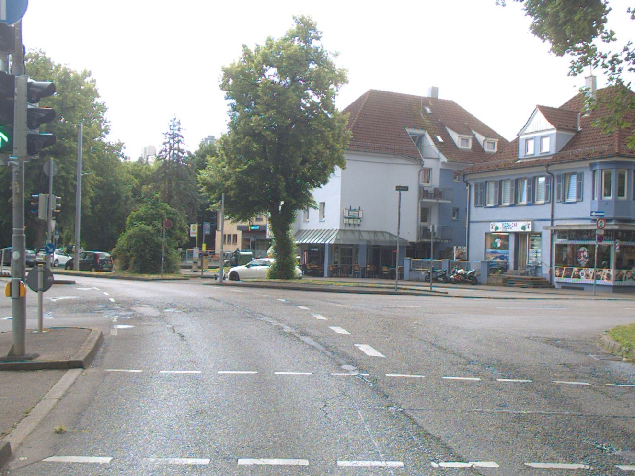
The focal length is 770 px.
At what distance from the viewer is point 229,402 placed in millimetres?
7608

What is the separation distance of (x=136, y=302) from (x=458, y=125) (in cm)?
4719

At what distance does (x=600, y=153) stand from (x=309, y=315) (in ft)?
98.9

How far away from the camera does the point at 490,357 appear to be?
11783 mm

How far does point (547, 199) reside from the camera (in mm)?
47254

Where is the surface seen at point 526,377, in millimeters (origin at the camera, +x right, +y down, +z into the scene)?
(2693, 1705, 9899)

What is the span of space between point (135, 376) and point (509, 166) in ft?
143

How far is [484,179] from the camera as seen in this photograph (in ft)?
173

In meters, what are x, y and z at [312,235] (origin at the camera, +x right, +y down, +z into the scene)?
(-0.42, -0.19, 59.18)

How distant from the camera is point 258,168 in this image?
38.1 metres

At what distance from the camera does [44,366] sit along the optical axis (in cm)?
954

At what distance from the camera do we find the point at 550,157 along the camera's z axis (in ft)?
154

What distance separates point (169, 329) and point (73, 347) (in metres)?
4.21

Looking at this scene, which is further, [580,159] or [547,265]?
[547,265]

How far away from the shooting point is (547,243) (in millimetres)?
47194

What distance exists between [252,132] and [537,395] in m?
28.2

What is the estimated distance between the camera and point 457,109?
66.1m

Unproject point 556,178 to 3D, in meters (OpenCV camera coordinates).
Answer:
(14.46, -3.43, 46.63)

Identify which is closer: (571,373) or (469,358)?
(571,373)

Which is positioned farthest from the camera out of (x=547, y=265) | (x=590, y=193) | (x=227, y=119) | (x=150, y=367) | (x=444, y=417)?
(x=547, y=265)

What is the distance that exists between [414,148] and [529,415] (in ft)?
173

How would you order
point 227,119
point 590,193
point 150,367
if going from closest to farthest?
1. point 150,367
2. point 227,119
3. point 590,193

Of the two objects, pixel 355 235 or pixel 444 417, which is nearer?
pixel 444 417
